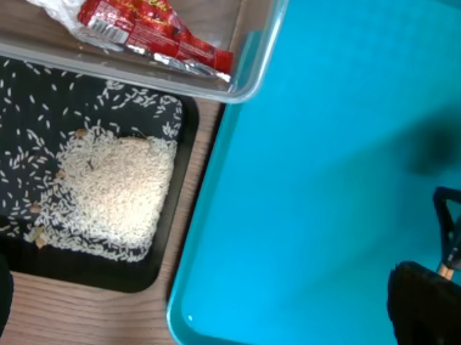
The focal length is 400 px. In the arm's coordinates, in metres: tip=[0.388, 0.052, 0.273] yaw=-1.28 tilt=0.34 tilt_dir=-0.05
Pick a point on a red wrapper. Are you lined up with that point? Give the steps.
Red wrapper: at (155, 21)
Spot straight below the gripper: (165, 132)
Gap right in the picture ≈ -0.010 m
Gap up in the picture ≈ 0.097 m
Picture right, in the arm's axes = (cos(yaw), sin(yaw)) = (cos(-1.28), sin(-1.28)) = (0.287, -0.958)
Picture up, in the arm's axes = (-sin(yaw), cos(yaw)) = (0.958, 0.287)
Move = gap right × picture right + gap up × picture up = -0.010 × (0.287, -0.958) + 0.097 × (0.958, 0.287) = (0.090, 0.037) m
Target = tip + move = (0.388, 0.052) + (0.090, 0.037) = (0.478, 0.089) m
Distance to move = √(0.090² + 0.037²) = 0.097 m
Lined up (within 0.02 m)? 0.097 ≥ 0.02, so no
